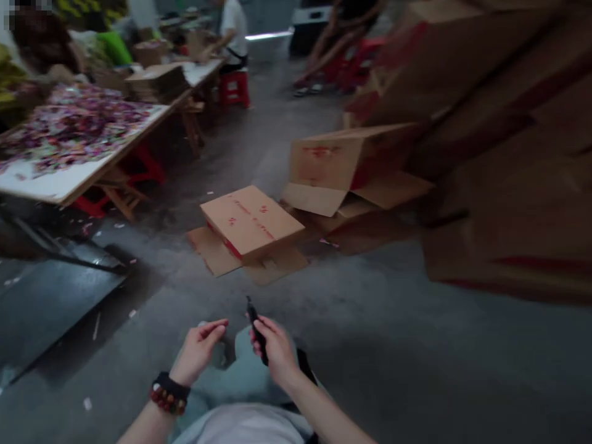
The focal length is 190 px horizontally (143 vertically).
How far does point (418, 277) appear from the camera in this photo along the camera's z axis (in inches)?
60.40

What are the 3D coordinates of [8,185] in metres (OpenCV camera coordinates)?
(-1.425, -0.264, 0.485)

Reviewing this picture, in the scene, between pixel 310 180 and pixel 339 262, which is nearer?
pixel 310 180

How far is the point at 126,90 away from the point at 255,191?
1252 mm

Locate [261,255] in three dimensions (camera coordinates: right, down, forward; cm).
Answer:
(-17.5, 24.0, 108.6)

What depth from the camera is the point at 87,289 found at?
2.343 feet

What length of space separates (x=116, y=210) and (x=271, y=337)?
1.678m

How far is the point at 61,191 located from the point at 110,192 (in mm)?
339

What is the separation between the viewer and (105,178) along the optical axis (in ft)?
2.460

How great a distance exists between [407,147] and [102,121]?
1661 millimetres

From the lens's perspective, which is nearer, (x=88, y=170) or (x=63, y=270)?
(x=88, y=170)

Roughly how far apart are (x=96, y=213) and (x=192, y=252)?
3.135ft

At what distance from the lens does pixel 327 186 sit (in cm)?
117.4

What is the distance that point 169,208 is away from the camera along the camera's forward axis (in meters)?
1.279

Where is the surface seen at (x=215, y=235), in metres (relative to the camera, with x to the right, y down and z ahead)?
(-0.527, 0.126, 1.275)

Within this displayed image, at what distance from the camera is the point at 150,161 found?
50.95 inches

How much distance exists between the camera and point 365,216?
134.2 centimetres

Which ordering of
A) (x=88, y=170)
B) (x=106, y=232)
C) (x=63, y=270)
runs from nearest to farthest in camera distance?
(x=88, y=170) → (x=63, y=270) → (x=106, y=232)

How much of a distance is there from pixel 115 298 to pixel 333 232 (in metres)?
1.470

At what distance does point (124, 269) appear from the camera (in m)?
0.840

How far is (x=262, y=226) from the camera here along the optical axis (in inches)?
40.70

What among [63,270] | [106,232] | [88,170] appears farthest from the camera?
[106,232]
